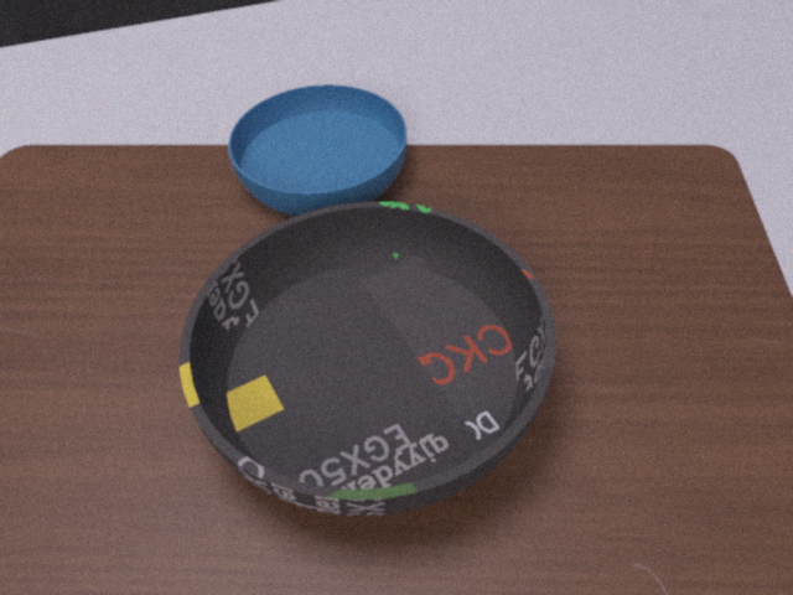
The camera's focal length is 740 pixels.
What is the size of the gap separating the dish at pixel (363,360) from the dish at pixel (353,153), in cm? 2.3
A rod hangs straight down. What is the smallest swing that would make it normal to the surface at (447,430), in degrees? 0
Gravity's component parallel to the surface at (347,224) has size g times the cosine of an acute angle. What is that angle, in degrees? 7
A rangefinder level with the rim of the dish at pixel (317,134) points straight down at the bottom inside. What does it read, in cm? 1.4
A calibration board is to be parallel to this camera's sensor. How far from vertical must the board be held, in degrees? 49
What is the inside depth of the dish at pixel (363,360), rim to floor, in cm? 2.6
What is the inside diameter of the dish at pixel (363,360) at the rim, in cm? 12.9
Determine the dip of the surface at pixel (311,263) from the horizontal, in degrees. 58
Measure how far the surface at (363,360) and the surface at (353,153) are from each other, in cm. 13.1
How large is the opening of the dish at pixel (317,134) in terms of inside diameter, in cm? 8.6
